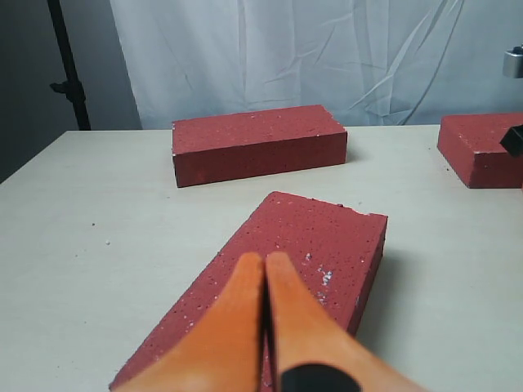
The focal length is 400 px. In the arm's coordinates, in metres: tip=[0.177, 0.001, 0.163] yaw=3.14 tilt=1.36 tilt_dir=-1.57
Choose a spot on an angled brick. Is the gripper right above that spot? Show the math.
Angled brick: at (327, 237)
Where the gripper would land: below the image
Gap right in the image ≈ 0.056 m
Gap up in the image ≈ 0.188 m
Image right, in the arm's axes = (cos(yaw), sin(yaw)) = (cos(3.14), sin(3.14)) = (-1.000, 0.002)
Image up, in the arm's axes = (-sin(yaw), cos(yaw)) = (-0.002, -1.000)
Move = gap right · image right + gap up · image up = 0.056 · (-1.000, 0.002) + 0.188 · (-0.002, -1.000) = (-0.056, -0.188) m
Goal = tip + move = (0.177, 0.001) + (-0.056, -0.188) = (0.121, -0.187) m
Distance to move = √((-0.056)² + (-0.188)²) = 0.196 m
Lined up (within 0.02 m)? 0.196 ≥ 0.02, so no
